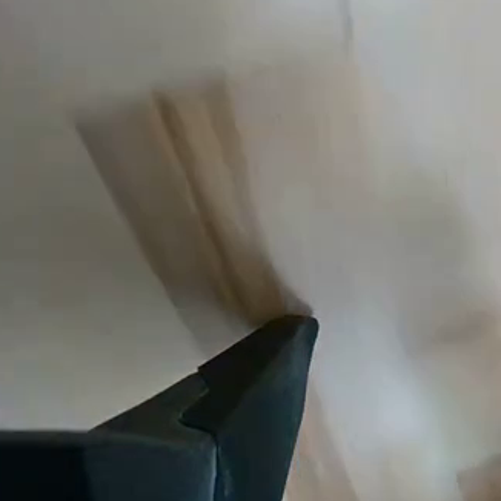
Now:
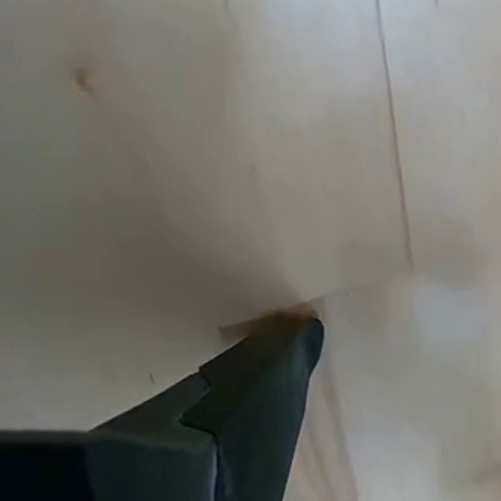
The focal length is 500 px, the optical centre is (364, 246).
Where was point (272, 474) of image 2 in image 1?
on the gripper
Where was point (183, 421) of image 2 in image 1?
on the gripper
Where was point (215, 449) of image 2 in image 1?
on the gripper
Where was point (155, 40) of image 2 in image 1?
out of view
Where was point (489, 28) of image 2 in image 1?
out of view
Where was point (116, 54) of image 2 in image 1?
out of view
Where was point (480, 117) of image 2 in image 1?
out of view
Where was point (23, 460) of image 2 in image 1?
on the gripper
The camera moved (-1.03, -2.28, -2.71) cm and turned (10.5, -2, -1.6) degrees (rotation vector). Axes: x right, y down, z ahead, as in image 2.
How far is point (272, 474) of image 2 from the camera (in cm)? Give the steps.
In image 1: it moves with the camera, so can't triangulate
Depth by eye ≈ 8.0 cm
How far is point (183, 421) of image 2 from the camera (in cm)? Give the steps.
In image 1: it moves with the camera, so can't triangulate
Depth by eye ≈ 6.0 cm
